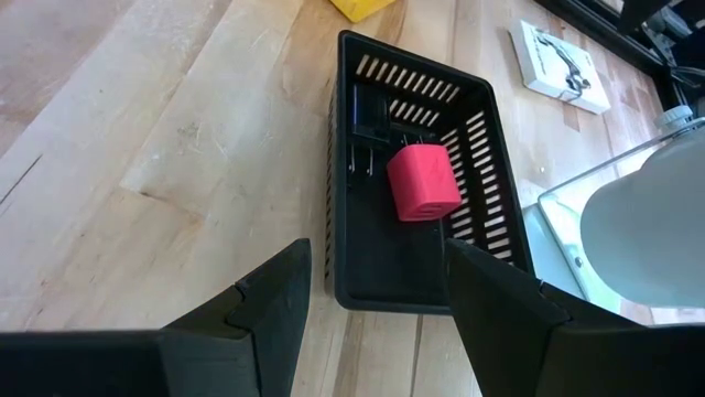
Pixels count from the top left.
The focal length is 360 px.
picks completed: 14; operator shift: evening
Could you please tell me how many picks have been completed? 14 picks
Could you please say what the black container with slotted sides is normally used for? It is normally used for holding and organising small items.
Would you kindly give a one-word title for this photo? Workbench
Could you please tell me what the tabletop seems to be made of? Light-coloured wood
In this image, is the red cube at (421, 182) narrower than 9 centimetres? yes
